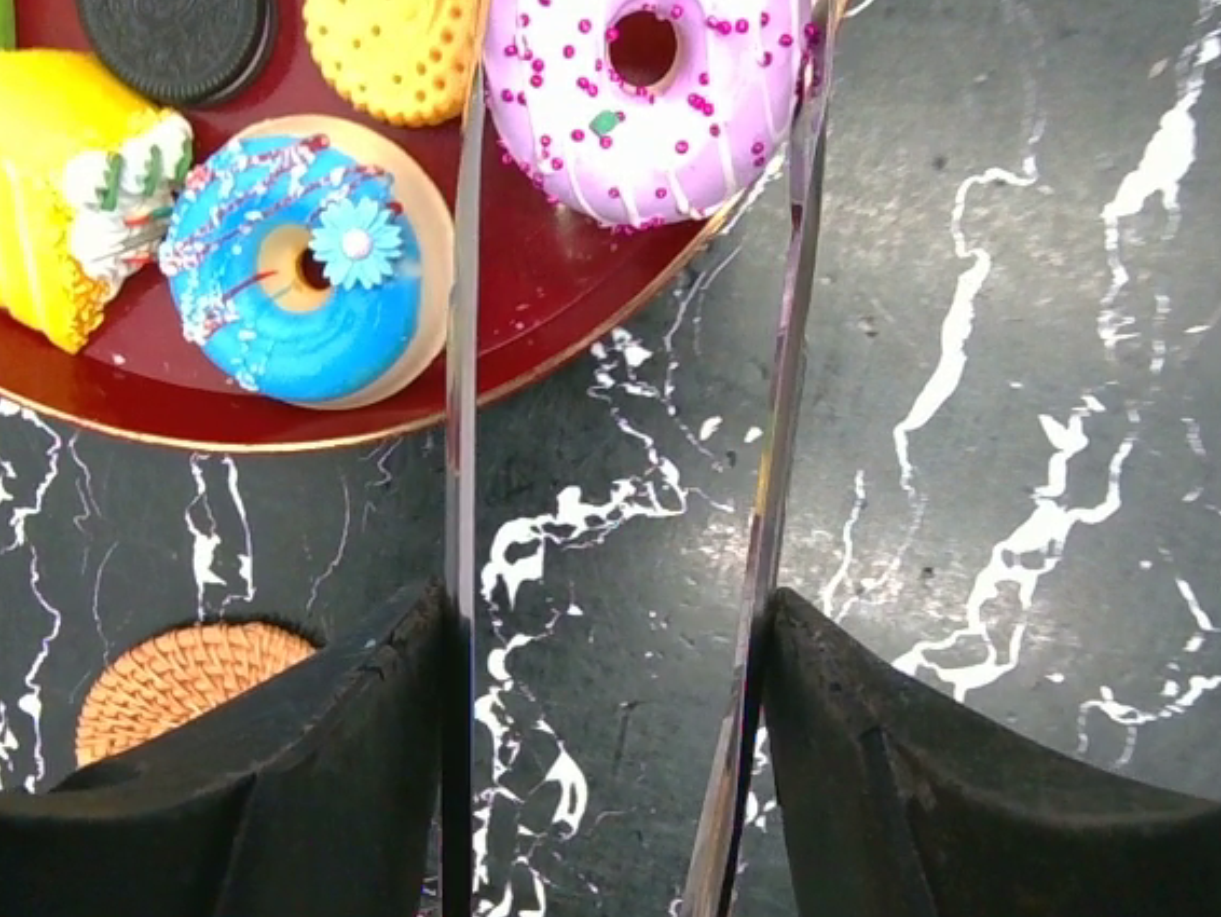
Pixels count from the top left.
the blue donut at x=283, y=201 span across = 6.0 cm
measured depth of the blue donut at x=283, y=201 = 20.7 cm
